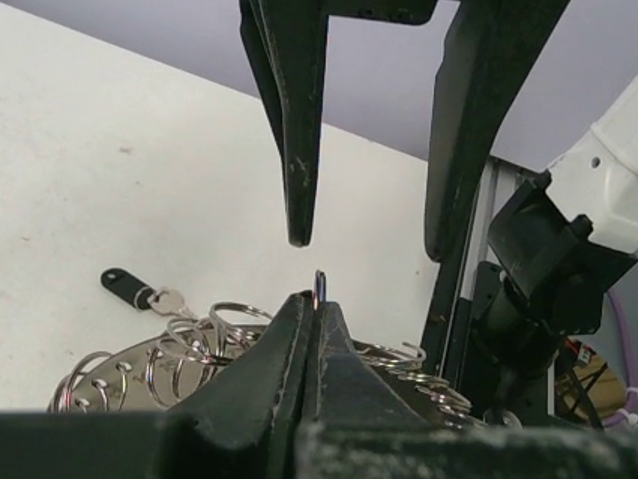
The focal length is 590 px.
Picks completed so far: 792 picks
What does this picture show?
Dark gripper fingers are close to a cluster of shiny metal loops, with a black-tagged key lying on the white surface nearby.
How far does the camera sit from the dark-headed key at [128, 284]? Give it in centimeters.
44.0 cm
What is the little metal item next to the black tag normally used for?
Opening a lock
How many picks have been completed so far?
792 picks
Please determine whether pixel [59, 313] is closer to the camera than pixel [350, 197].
yes
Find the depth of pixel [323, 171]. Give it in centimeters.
61.7 cm
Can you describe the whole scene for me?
Black gripper fingers reach in from the top and bottom of the view, over a white surface with a key on a black tag. Many curled silver loops stick up around a rounded grey-brown object near the bottom. On the right there is white and black machinery with a purple cable, and a pale lilac-grey background runs along the top.
